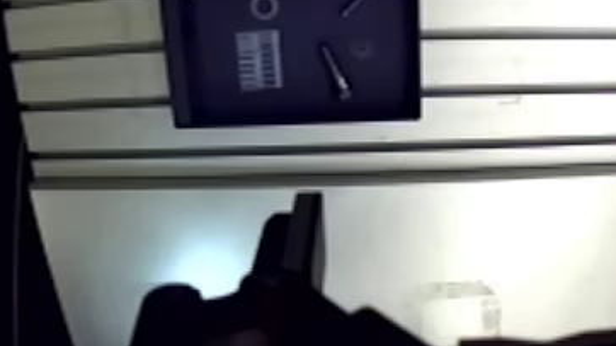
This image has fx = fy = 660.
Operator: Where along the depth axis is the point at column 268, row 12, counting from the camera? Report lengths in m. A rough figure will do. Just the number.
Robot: 0.53
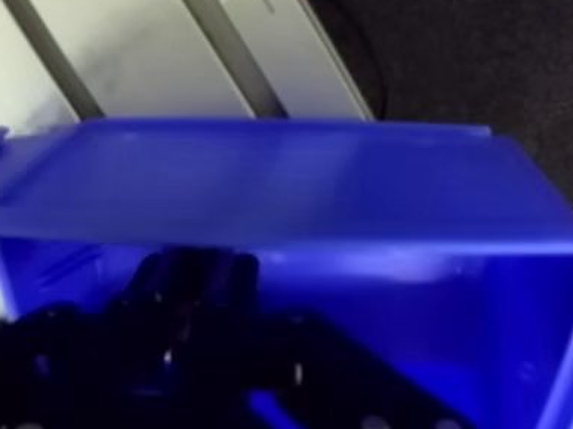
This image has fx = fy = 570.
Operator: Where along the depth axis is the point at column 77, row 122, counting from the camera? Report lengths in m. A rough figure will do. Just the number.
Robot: 0.17
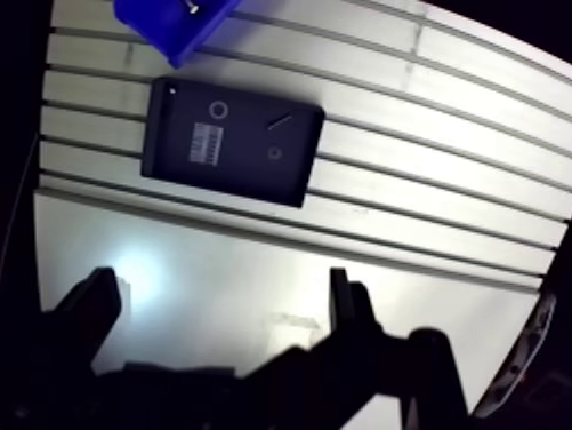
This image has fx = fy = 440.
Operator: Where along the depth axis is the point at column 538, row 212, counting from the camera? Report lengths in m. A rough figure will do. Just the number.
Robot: 0.58
